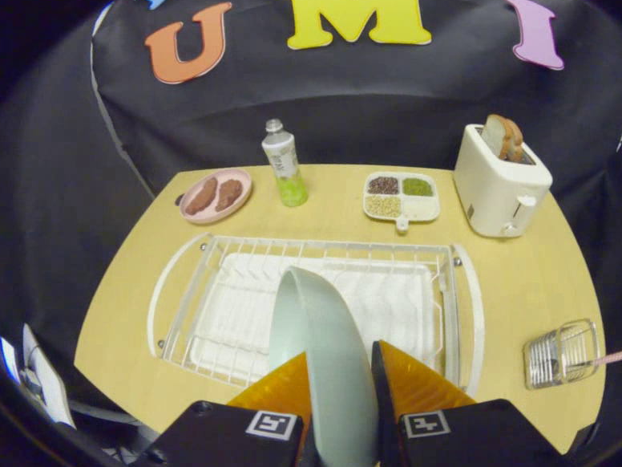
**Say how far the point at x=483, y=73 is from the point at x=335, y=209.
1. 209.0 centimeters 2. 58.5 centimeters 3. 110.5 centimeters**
2

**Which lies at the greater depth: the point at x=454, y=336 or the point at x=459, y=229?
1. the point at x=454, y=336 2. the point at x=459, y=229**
2

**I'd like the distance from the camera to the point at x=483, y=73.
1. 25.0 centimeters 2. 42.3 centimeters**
2

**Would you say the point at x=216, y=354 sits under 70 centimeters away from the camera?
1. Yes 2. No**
1

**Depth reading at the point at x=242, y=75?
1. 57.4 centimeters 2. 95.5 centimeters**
1

